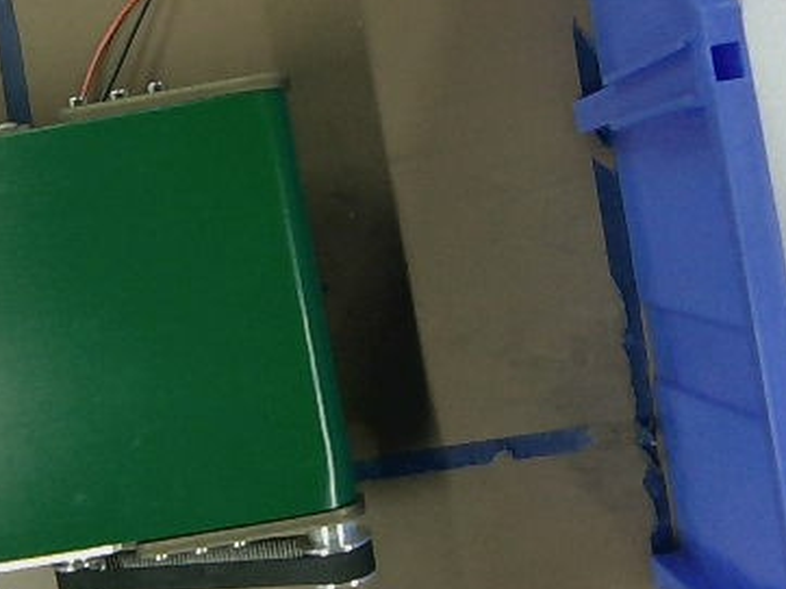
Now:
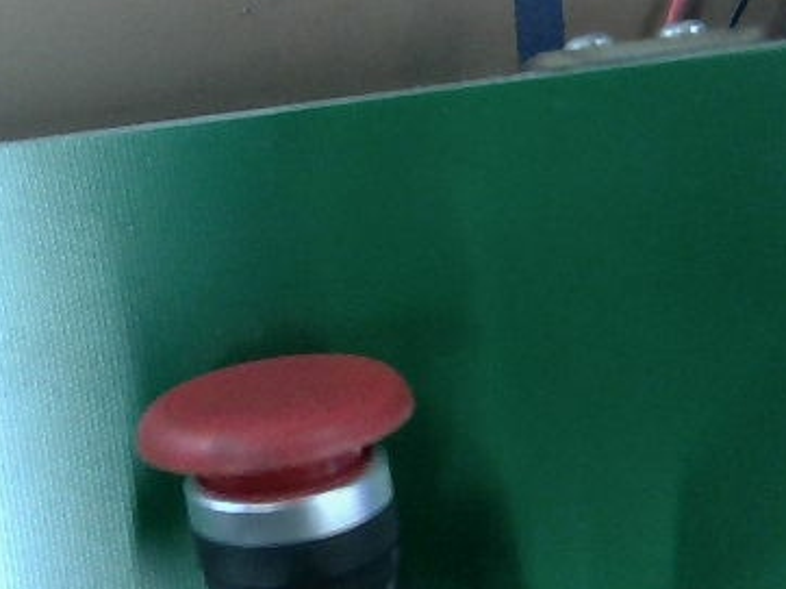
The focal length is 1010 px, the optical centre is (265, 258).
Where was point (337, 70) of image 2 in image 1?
out of view
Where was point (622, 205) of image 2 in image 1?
out of view
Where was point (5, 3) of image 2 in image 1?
out of view
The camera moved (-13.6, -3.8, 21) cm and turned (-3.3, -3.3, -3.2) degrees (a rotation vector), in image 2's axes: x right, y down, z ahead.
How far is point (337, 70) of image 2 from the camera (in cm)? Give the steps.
Match in image 1: out of view, so can't triangulate
Depth ≈ 22.8 cm
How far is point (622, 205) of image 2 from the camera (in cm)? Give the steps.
Match in image 1: out of view, so can't triangulate
Depth ≈ 15.7 cm
